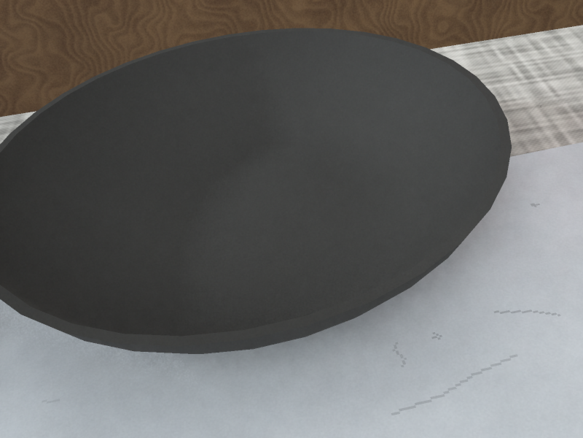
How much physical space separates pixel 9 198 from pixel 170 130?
0.074 metres

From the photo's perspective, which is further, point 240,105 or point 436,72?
point 240,105

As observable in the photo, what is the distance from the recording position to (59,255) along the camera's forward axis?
0.217 meters

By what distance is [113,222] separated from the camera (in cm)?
24.2

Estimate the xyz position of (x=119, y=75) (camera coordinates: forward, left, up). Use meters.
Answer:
(0.272, 0.070, 0.058)

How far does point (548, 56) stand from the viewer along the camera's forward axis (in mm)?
308

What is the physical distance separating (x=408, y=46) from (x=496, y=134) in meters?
0.068

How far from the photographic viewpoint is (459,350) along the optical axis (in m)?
0.184

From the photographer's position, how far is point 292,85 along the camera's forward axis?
0.280m

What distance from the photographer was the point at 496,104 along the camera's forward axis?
213mm

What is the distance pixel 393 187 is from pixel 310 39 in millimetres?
81

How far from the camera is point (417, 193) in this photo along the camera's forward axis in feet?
0.738

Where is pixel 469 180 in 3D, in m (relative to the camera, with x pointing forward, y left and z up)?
(0.205, -0.055, 0.012)

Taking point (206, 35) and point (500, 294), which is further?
point (206, 35)

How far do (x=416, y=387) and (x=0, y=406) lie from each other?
117mm

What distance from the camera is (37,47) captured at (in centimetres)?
61.1

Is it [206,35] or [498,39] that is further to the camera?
[206,35]

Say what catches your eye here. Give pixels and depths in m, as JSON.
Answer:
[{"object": "bowl", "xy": [245, 189], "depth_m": 0.250}]
